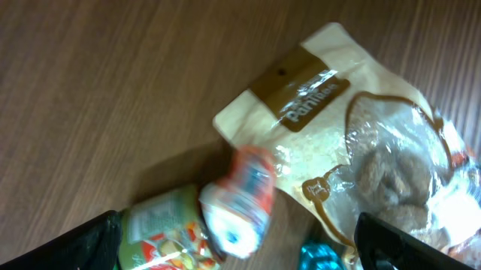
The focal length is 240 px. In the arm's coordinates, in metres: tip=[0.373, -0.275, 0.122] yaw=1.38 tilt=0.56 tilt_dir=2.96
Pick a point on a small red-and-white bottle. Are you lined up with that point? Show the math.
Small red-and-white bottle: at (240, 196)
Spot straight below the gripper: (239, 200)
Offset right in the image ≈ 0.001 m
Offset up in the image ≈ 0.002 m
Image right, in the arm's axes = (cos(yaw), sin(yaw)) = (cos(1.38), sin(1.38)) = (0.190, 0.982)
Image up, in the arm's axes = (-sin(yaw), cos(yaw)) = (-0.982, 0.190)
Move = offset right × image right + offset up × image up = 0.001 × (0.190, 0.982) + 0.002 × (-0.982, 0.190) = (-0.002, 0.001) m
New position = tip + move = (0.373, -0.275) + (-0.002, 0.001) = (0.371, -0.274) m
Distance to move = √((-0.002)² + 0.001²) = 0.002 m
Lined up (within 0.02 m)? 0.002 < 0.02, so yes
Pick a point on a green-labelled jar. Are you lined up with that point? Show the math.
Green-labelled jar: at (161, 232)
Spot straight below the gripper: (239, 200)
Offset right in the image ≈ -0.051 m
Offset up in the image ≈ -0.022 m
Image right, in the arm's axes = (cos(yaw), sin(yaw)) = (cos(1.38), sin(1.38)) = (0.190, 0.982)
Image up, in the arm's axes = (-sin(yaw), cos(yaw)) = (-0.982, 0.190)
Move = offset right × image right + offset up × image up = -0.051 × (0.190, 0.982) + (-0.022) × (-0.982, 0.190) = (0.012, -0.054) m
New position = tip + move = (0.373, -0.275) + (0.012, -0.054) = (0.385, -0.329) m
Distance to move = √(0.012² + (-0.054)²) = 0.055 m
Lined up (within 0.02 m)? 0.055 ≥ 0.02, so no
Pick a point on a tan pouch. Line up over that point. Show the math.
Tan pouch: at (361, 151)
Spot straight below the gripper: (239, 200)
Offset right in the image ≈ 0.100 m
Offset up in the image ≈ 0.035 m
Image right, in the arm's axes = (cos(yaw), sin(yaw)) = (cos(1.38), sin(1.38)) = (0.190, 0.982)
Image up, in the arm's axes = (-sin(yaw), cos(yaw)) = (-0.982, 0.190)
Move = offset right × image right + offset up × image up = 0.100 × (0.190, 0.982) + 0.035 × (-0.982, 0.190) = (-0.015, 0.105) m
New position = tip + move = (0.373, -0.275) + (-0.015, 0.105) = (0.358, -0.170) m
Distance to move = √((-0.015)² + 0.105²) = 0.106 m
Lined up before the move (within 0.02 m)? 0.106 ≥ 0.02, so no
